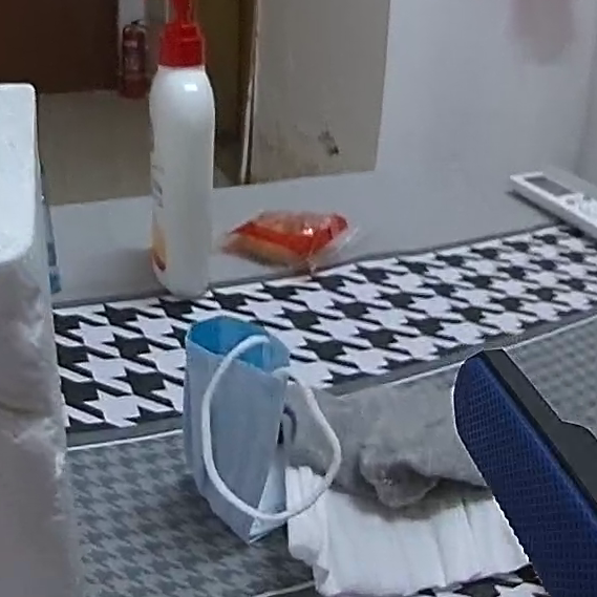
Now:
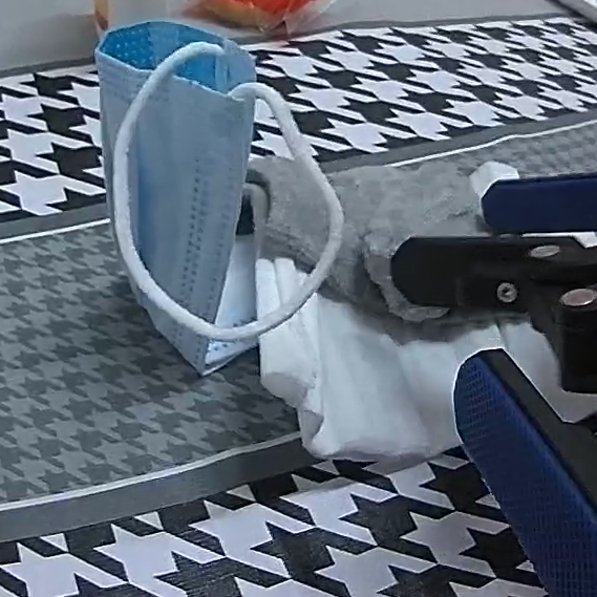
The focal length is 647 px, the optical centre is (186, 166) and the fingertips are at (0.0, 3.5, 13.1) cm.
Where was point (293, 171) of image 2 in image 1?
[310, 407]
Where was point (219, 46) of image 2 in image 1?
[266, 336]
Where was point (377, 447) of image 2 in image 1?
[367, 589]
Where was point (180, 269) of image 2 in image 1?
[235, 475]
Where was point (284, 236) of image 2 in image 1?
[304, 451]
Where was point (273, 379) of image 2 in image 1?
[296, 549]
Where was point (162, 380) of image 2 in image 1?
[218, 547]
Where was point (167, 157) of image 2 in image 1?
[230, 408]
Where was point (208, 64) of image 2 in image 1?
[259, 351]
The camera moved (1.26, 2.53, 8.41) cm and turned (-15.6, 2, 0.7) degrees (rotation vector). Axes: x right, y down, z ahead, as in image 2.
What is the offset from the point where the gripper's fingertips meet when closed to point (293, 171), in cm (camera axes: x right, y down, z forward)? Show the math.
Same point in image 1: (310, 407)
Lens distortion: too large to triangulate
Depth ≈ 20.6 cm
Right of the camera = (x - centre x) × depth / focal length = (293 - 186) × 20.6 / 647 = 3.4 cm
Down from the camera = (y - centre y) × depth / focal length = (171 - 166) × 20.6 / 647 = 0.2 cm
From the fingertips = (right, down, depth) - fingertips = (3.4, 0.2, 20.6) - (0.0, 3.5, 13.1) = (3.4, -3.3, 7.5) cm
Between the fingers? no
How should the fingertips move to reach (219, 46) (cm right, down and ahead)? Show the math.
Same point in image 1: (266, 336)
Lens distortion: too large to triangulate
Depth ≈ 14.1 cm
Right of the camera = (x - centre x) × depth / focal length = (219 - 186) × 14.1 / 647 = 0.7 cm
Down from the camera = (y - centre y) × depth / focal length = (46 - 166) × 14.1 / 647 = -2.6 cm
From the fingertips = (right, down, depth) - fingertips = (0.7, -2.6, 14.1) - (0.0, 3.5, 13.1) = (0.7, -6.1, 1.0) cm
Between the fingers? no
